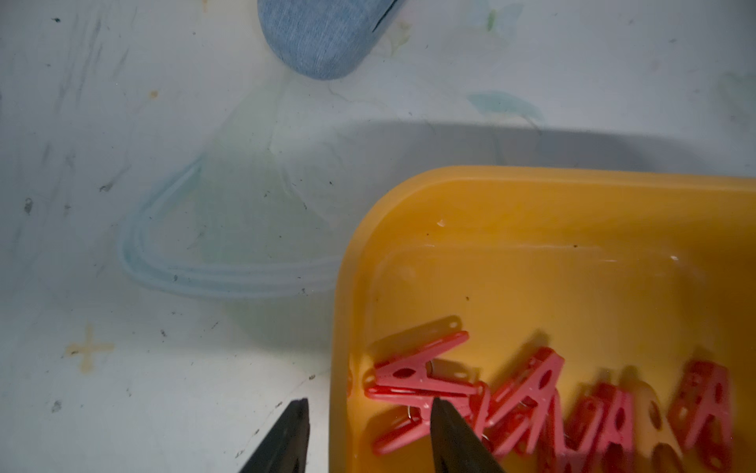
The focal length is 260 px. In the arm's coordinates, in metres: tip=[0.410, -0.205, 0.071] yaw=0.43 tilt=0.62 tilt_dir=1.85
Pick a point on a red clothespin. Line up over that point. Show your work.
Red clothespin: pixel (521, 401)
Where the gripper would land: (360, 362)
Gap right in the image: about 0.091 m
Gap up in the image: about -0.021 m
Image right, in the arm's axes = (cos(yaw), sin(yaw)) = (cos(0.43), sin(0.43)) = (0.909, 0.417)
Image up, in the arm's axes = (-sin(yaw), cos(yaw)) = (-0.417, 0.909)
Move = gap right * image right + gap up * image up = 0.091 * (0.909, 0.417) + (-0.021) * (-0.417, 0.909) = (0.091, 0.019) m
Goal = tip + move = (0.410, -0.205) + (0.091, 0.019) = (0.501, -0.186) m
Length of the move = sqrt(0.091^2 + 0.019^2) = 0.093 m
Already lined up (within 0.02 m)? 0.093 >= 0.02, so no
